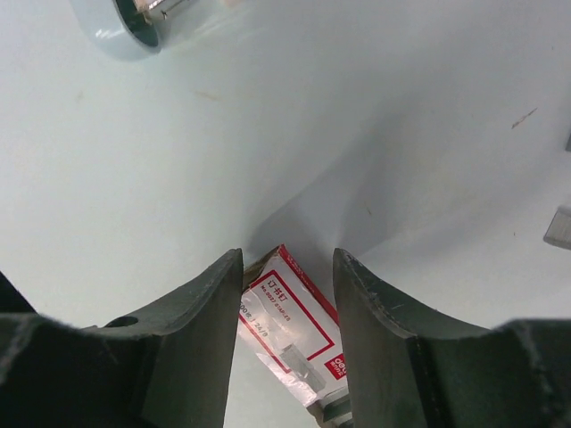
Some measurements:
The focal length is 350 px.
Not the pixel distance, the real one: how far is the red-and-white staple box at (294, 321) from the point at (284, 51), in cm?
I'd say 11.3 cm.

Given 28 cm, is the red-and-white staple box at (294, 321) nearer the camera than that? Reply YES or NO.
YES

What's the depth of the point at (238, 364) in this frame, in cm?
Depth: 17.4 cm.

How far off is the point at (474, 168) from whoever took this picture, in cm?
Somewhere near 13.7 cm.

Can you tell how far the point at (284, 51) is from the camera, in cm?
13.6 cm or so.

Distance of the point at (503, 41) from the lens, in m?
0.125 m or so.

